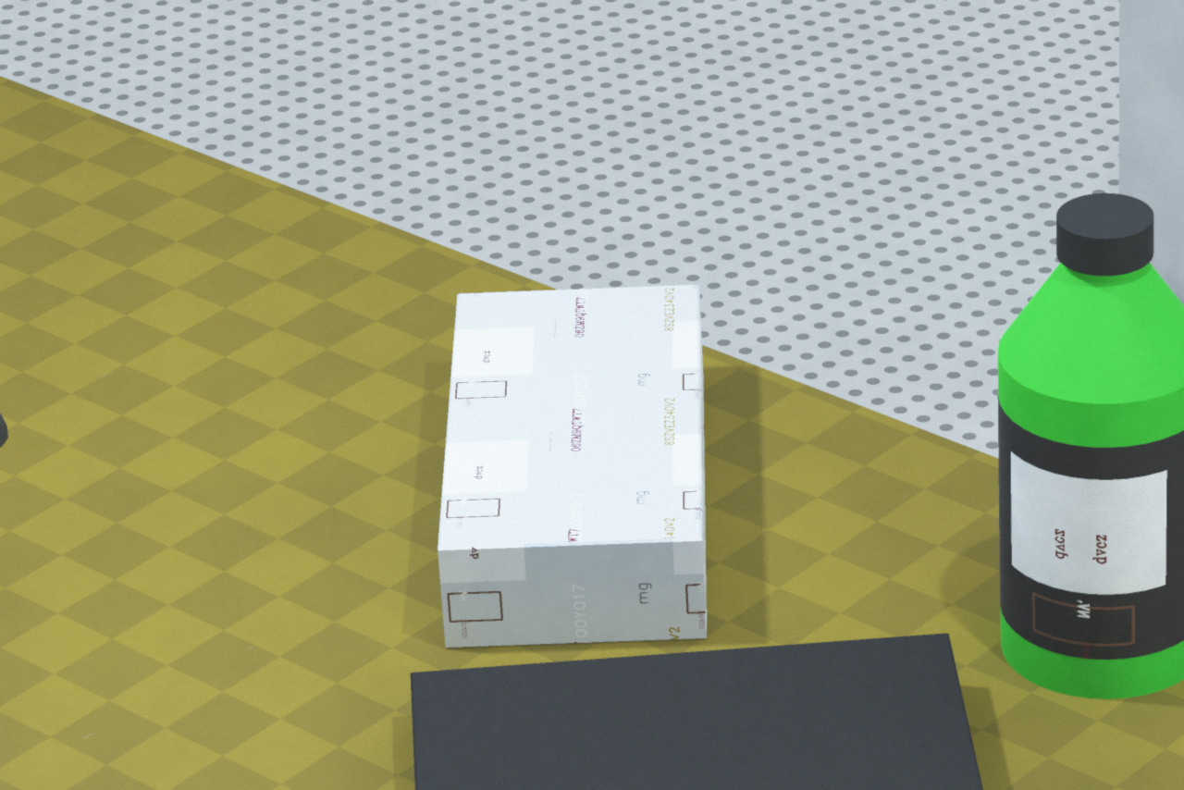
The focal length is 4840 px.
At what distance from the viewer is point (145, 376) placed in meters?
1.749

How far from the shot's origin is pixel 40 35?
12.883 feet

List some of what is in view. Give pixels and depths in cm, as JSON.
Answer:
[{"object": "box", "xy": [574, 469], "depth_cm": 160.1}]

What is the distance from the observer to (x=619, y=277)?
3.522m

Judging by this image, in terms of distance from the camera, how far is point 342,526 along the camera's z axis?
1.653 meters

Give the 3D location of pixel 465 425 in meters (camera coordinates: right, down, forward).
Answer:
(-0.043, 0.010, 1.630)

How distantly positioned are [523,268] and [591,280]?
0.055 metres

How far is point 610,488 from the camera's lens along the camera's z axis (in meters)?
1.590

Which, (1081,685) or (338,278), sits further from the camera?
(338,278)

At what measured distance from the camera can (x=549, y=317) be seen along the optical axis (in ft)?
5.550

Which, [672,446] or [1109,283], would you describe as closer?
[1109,283]

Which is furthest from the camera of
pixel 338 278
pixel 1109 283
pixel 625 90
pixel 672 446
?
pixel 625 90

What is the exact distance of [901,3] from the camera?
153.40 inches

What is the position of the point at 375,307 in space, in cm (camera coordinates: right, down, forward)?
(-8.0, -3.2, 178.5)

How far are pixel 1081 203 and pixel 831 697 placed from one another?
0.173m

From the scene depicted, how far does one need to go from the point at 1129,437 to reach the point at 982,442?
180.7 cm

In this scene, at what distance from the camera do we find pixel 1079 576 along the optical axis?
1517 millimetres

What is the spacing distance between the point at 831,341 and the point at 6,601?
6.045 ft
